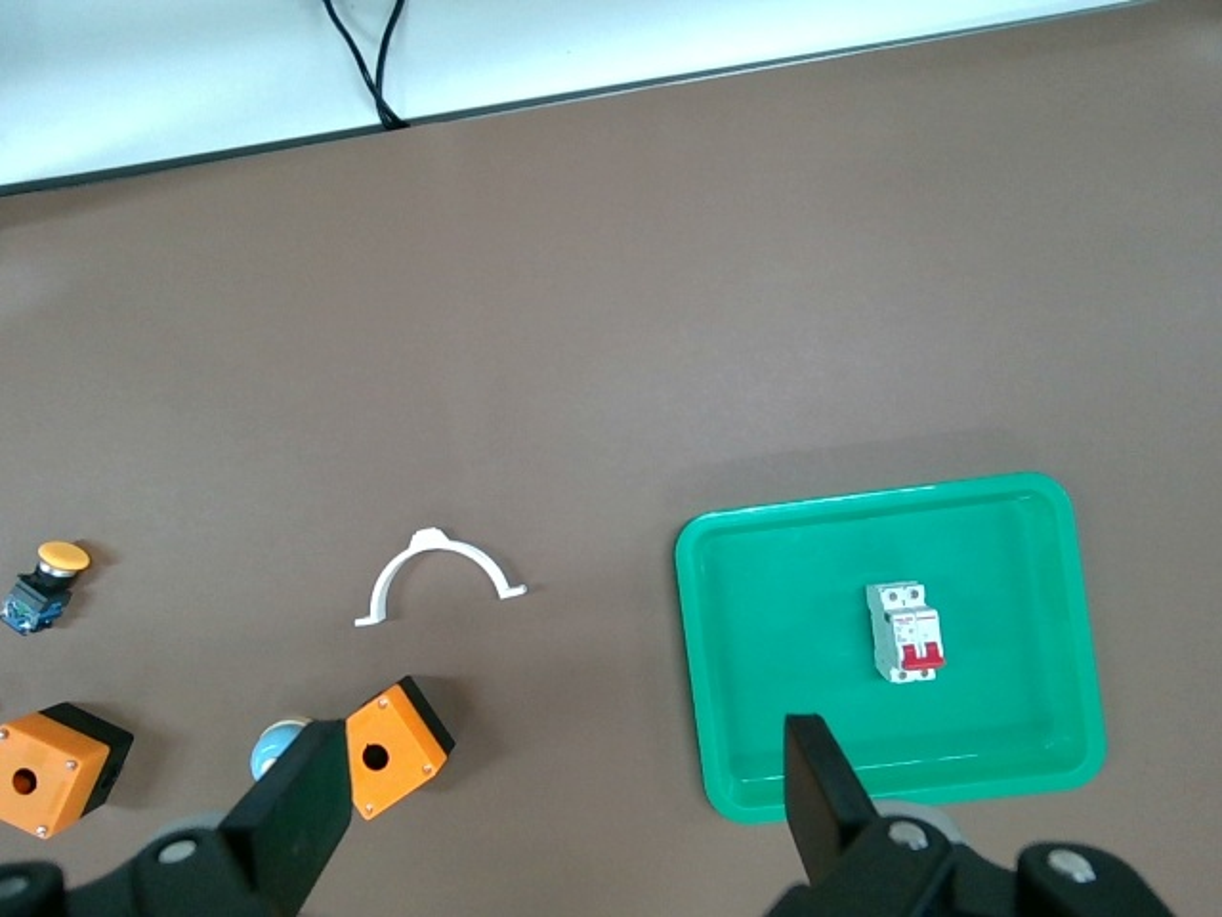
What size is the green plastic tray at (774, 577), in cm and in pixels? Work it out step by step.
Actual span ≈ 32.9 cm
Edges: (691, 675), (1087, 625)
Span in the image = √((1087 − 691)² + (675 − 625)²) = 399 px
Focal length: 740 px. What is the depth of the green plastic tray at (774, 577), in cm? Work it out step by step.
Depth = focal length × actual span / span in the image = 740 × 32.9 / 399 = 61.0 cm
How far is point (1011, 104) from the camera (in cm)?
64.4
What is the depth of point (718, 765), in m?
0.62
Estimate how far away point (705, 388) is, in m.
0.65
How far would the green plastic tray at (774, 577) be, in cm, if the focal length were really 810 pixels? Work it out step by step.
Depth = focal length × actual span / span in the image = 810 × 32.9 / 399 = 66.8 cm
